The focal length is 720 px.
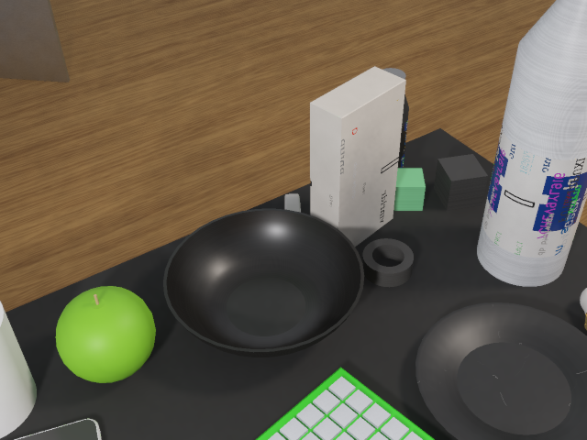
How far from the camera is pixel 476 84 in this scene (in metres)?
2.230

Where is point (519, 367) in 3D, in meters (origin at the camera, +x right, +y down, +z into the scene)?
(0.199, 0.130, 0.630)

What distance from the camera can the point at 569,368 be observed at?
62.4 centimetres

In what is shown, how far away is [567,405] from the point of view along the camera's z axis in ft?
1.967

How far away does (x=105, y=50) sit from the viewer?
244.5 cm

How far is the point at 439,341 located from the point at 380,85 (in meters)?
0.241

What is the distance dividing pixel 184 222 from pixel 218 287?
1.074m

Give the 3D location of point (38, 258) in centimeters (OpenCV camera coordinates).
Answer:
(-59.8, 8.9, 167.5)

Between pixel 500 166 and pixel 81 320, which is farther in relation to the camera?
pixel 500 166

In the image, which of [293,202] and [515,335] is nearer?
[515,335]

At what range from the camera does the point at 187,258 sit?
2.287 ft

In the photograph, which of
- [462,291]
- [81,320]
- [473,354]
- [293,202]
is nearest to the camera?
[81,320]

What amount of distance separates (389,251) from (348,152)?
13.0 cm

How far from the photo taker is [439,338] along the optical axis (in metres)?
0.643

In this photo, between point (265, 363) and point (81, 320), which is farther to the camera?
point (265, 363)

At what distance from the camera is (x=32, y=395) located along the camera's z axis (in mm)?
611

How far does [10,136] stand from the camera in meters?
2.062

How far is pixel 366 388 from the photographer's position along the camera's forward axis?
60.5cm

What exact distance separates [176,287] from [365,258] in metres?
0.189

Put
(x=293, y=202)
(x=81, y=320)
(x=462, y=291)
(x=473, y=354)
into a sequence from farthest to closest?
(x=293, y=202) > (x=462, y=291) > (x=473, y=354) > (x=81, y=320)

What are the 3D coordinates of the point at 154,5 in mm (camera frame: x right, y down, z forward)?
(-526, -811, 2710)

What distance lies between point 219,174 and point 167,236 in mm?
267

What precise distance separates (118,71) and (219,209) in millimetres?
803
